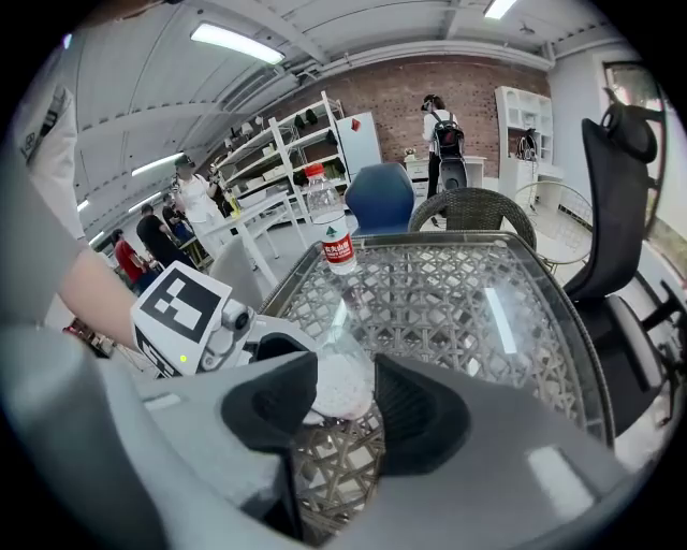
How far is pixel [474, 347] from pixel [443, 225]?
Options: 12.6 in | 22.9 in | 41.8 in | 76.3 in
76.3 in
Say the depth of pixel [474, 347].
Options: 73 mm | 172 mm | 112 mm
172 mm
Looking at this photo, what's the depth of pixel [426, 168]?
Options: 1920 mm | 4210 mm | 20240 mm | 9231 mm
1920 mm
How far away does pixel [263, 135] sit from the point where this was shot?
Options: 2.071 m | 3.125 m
2.071 m
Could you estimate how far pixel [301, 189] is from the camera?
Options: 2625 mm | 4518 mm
2625 mm
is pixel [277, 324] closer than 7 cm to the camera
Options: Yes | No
No
